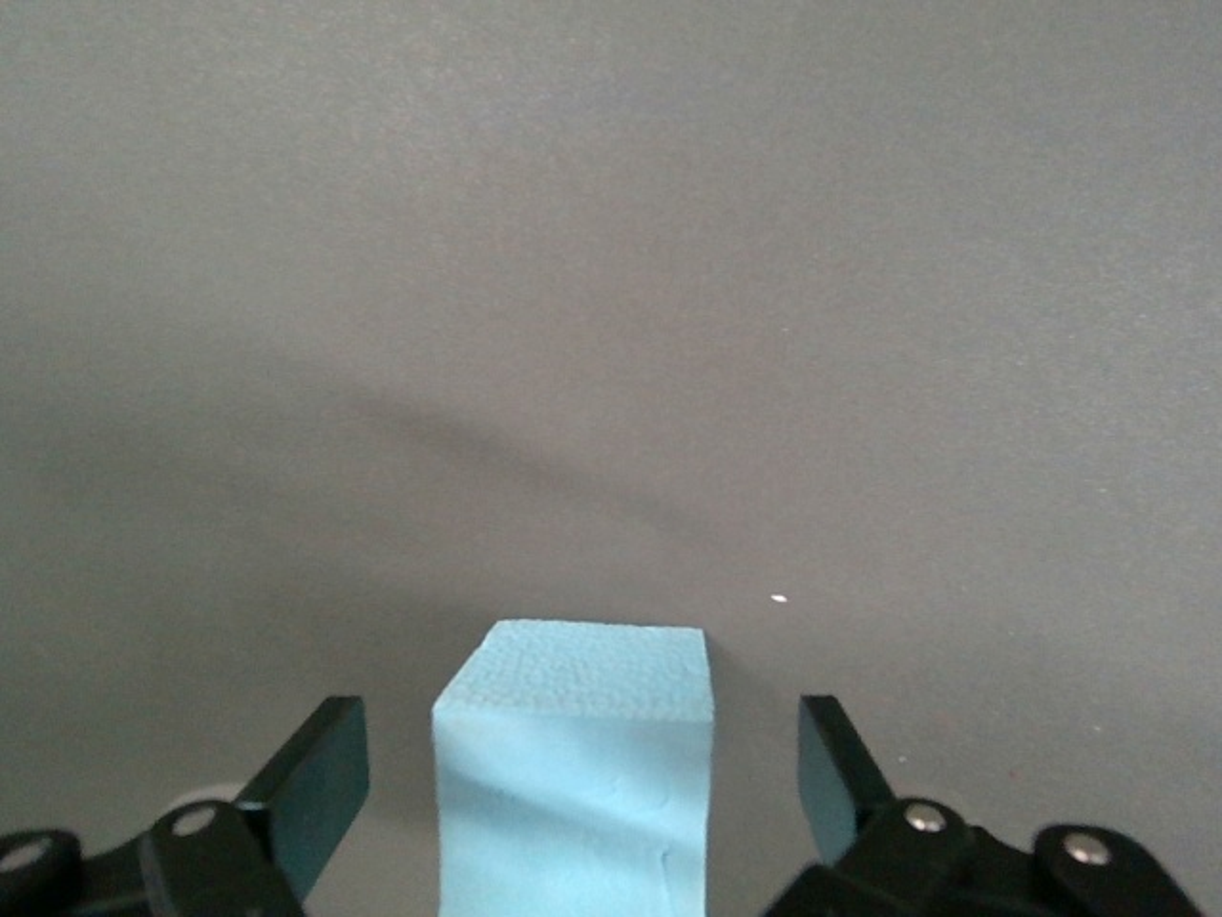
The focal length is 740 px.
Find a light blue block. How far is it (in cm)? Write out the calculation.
Pixel: (569, 726)
Edge pixels: (438, 768), (709, 768)
Size in pixels = 709 - 438 = 271 px
True size ≈ 5.7 cm
Distance from the camera = focal length × true size / size in pixels = 740 × 5.7 / 271 = 15.6 cm
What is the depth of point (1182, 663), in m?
0.20
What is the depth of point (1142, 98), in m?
0.19
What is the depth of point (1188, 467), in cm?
19.7
